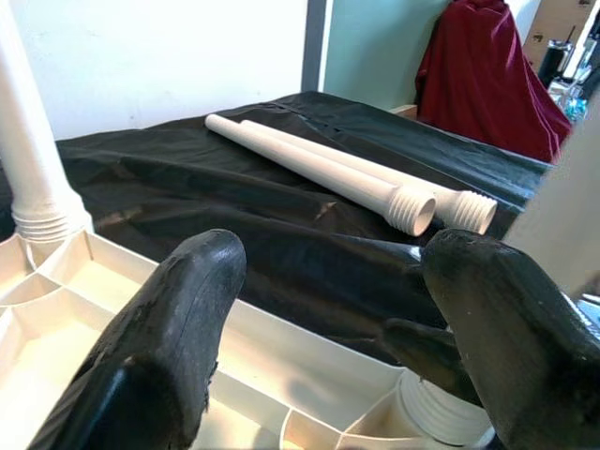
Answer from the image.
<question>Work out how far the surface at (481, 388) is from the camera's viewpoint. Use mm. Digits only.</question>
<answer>75</answer>
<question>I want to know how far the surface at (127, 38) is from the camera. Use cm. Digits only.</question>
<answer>59.3</answer>
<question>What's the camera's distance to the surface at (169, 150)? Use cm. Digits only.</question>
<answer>57.9</answer>
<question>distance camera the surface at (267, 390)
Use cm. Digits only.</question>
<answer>24.1</answer>
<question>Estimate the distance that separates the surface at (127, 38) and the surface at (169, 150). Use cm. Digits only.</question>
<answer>19.3</answer>
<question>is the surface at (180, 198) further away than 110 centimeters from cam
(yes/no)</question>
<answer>no</answer>
